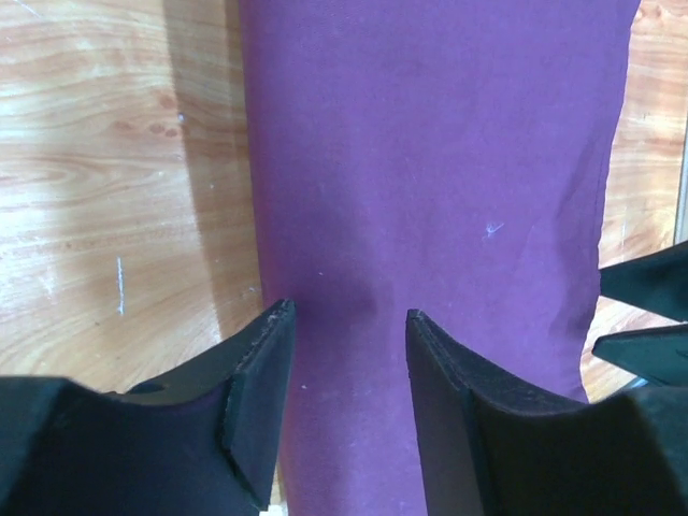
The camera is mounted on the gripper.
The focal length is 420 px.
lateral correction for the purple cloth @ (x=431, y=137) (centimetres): right: 3
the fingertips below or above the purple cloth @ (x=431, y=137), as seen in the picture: below
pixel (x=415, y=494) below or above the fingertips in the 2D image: below
